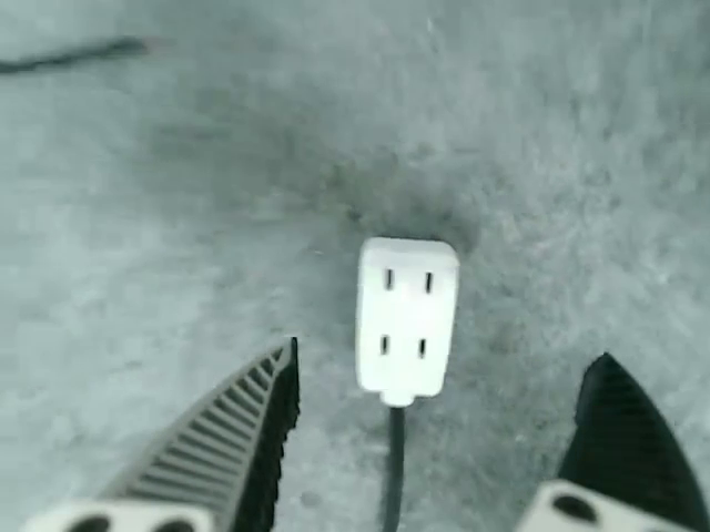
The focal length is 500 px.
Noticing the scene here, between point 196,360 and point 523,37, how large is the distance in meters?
0.167

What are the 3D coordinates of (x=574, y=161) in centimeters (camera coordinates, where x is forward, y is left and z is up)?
(16.3, -7.2, 3.4)

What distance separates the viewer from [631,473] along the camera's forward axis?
82 mm

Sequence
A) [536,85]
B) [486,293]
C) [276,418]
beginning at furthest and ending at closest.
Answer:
[486,293]
[536,85]
[276,418]

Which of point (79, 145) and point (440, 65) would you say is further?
point (79, 145)

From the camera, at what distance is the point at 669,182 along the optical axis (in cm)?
16.0

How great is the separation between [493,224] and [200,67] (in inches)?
4.51

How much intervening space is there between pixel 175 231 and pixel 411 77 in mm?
102

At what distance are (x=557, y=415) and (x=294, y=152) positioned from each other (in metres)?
0.136

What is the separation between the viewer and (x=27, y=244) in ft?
0.662

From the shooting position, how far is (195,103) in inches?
6.94

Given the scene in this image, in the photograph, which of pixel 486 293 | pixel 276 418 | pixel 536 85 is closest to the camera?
pixel 276 418

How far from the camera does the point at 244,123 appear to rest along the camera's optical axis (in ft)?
0.577

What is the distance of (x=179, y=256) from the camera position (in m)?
0.193

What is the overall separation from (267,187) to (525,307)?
0.102 meters

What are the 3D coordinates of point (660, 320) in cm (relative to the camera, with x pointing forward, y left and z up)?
(17.2, -10.5, -1.8)

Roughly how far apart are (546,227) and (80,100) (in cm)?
17.1

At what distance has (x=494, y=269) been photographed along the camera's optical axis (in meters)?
0.176

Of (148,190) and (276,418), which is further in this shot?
(148,190)

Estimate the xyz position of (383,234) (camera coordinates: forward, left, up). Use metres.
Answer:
(0.179, -0.011, 0.012)

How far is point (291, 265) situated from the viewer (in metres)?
0.187

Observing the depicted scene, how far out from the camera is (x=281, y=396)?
108mm
